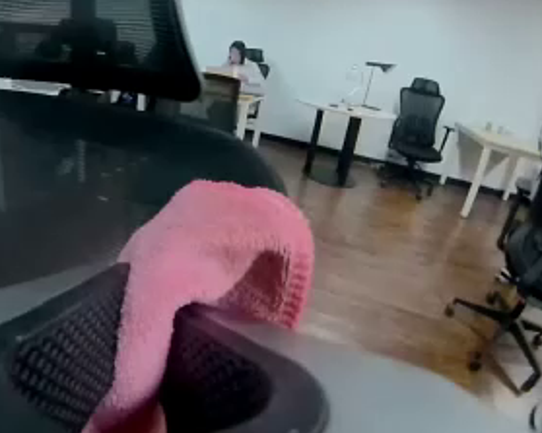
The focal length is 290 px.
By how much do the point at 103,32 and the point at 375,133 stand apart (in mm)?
3550

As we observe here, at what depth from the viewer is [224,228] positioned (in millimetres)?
106

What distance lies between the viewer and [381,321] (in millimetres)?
1540

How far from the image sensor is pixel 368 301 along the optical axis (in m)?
1.65

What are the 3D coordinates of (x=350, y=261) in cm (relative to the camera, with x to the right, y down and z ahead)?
(48.3, 27.4, 194.5)

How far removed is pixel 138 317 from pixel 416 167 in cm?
383.1

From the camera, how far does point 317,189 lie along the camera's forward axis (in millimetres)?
2812

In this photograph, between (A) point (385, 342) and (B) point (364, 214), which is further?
(B) point (364, 214)

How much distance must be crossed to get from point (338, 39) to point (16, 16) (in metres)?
3.43

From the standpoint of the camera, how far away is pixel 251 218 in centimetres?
11.1

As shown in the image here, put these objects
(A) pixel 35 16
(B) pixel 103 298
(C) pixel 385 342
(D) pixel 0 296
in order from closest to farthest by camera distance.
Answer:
(D) pixel 0 296 < (B) pixel 103 298 < (A) pixel 35 16 < (C) pixel 385 342

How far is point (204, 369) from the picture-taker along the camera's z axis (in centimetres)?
9.3

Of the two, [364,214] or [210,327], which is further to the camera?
[364,214]

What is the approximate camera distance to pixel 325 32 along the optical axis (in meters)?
2.97

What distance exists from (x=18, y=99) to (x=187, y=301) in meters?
0.33

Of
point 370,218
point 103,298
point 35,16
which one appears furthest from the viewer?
point 370,218

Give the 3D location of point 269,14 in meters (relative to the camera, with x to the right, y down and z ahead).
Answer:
(0.139, -2.260, 2.956)

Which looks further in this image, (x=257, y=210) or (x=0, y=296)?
(x=257, y=210)

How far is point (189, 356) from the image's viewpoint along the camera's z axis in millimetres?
97

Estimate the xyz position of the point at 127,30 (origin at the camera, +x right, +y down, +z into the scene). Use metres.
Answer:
(-0.123, -0.171, 0.210)

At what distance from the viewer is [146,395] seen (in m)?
0.10

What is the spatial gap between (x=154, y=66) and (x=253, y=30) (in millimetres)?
3465
